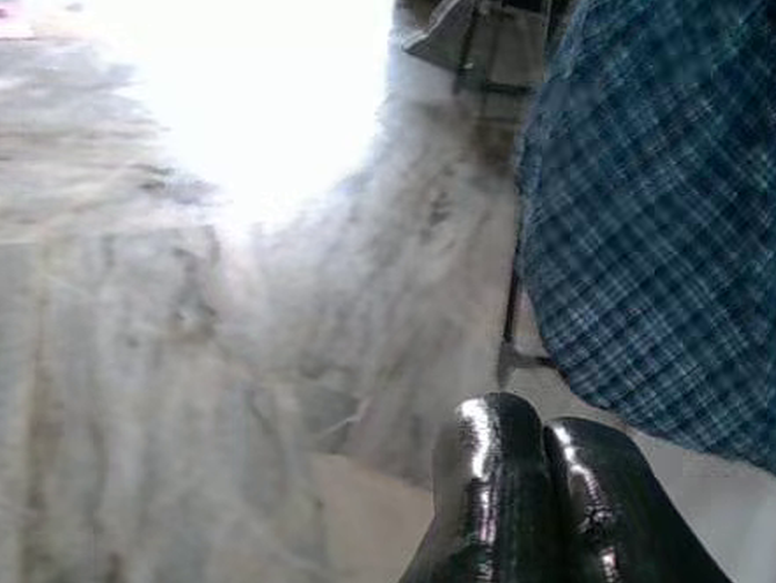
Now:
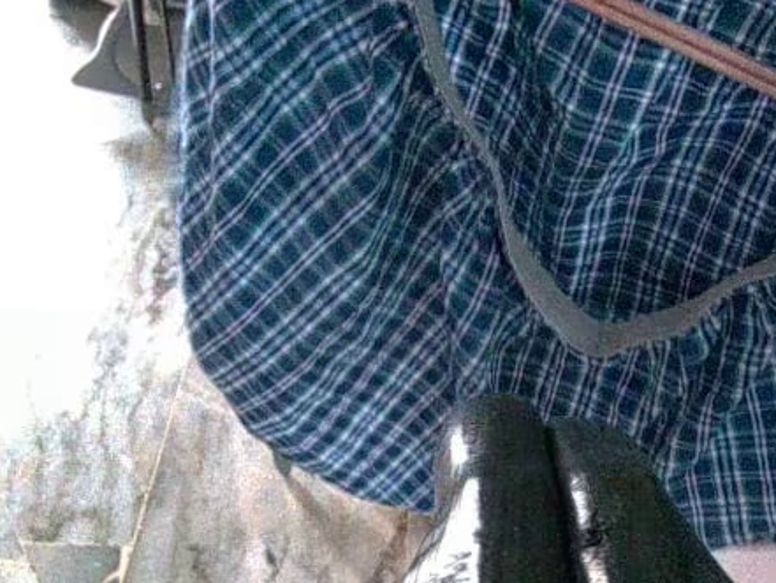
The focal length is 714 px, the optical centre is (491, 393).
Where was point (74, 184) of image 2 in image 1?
[388, 128]
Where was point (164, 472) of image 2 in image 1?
[407, 356]
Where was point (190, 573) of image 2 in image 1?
[409, 436]
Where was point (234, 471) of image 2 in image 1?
[461, 370]
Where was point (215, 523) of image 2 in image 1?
[437, 406]
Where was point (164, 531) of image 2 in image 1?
[396, 398]
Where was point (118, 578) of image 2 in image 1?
[354, 422]
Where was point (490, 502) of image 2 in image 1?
on the gripper
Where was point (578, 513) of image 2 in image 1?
on the gripper
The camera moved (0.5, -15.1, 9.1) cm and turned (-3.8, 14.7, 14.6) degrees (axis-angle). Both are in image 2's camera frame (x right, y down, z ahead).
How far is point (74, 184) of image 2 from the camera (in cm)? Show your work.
Match in image 1: (388, 128)
Lens distortion: small
Without the rotation = (388, 128) rotated by (3.8, -14.7, -14.6) degrees = (105, 111)
Disparity in y = 111 - 184 = -73 px
Pixels from centre = 111 - 393 = -282 px
Depth = (focal length × move down - pixels from centre × move ahead) / disparity = (714 × (-15.1) - (-282) × 9.1) / (-73) = (-10781.4 - (-2566.2)) / (-73) = -8215.2 / (-73) = 112.5 cm
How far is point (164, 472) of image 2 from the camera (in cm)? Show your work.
Match in image 1: (407, 356)
Lens distortion: small
Without the rotation = (407, 356) rotated by (3.8, -14.7, -14.6) degrees = (198, 353)
Disparity in y = 353 - 472 = -119 px
Pixels from centre = 353 - 393 = -40 px
Depth = (focal length × move down - pixels from centre × move ahead) / disparity = (714 × (-15.1) - (-40) × 9.1) / (-119) = (-10781.4 - (-364)) / (-119) = -10417.4 / (-119) = 87.5 cm
